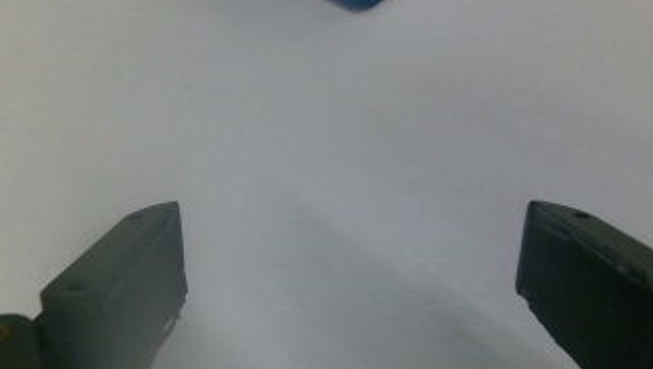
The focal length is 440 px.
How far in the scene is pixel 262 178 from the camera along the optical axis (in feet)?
0.526

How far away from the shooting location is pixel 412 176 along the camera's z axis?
0.154 meters

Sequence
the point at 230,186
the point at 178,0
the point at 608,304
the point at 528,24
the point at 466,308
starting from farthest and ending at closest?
the point at 178,0 > the point at 528,24 > the point at 230,186 > the point at 466,308 > the point at 608,304

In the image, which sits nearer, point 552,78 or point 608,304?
point 608,304

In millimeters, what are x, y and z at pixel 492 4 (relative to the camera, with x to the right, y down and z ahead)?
(72, -79, 194)

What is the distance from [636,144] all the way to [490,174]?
0.050m

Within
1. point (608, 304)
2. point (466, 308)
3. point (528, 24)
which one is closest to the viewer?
point (608, 304)

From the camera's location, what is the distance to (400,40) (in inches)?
7.45

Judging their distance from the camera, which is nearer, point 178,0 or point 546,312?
point 546,312

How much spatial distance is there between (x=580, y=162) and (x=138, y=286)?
0.144 meters

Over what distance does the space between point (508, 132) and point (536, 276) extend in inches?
3.22

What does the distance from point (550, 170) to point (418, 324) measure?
7.0 centimetres

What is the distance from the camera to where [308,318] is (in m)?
0.132

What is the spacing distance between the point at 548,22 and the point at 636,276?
0.150 m

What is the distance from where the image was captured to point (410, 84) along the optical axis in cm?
17.6

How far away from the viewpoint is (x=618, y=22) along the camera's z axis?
0.181m

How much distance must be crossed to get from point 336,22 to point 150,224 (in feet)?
0.485

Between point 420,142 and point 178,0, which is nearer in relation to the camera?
point 420,142

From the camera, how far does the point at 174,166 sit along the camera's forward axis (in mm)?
167

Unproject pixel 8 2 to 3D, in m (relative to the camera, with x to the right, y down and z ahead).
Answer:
(-0.178, -0.102, 0.237)

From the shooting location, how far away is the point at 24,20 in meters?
0.227

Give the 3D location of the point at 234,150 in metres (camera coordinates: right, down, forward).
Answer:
(-0.036, -0.013, 0.168)

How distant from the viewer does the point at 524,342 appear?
0.123m
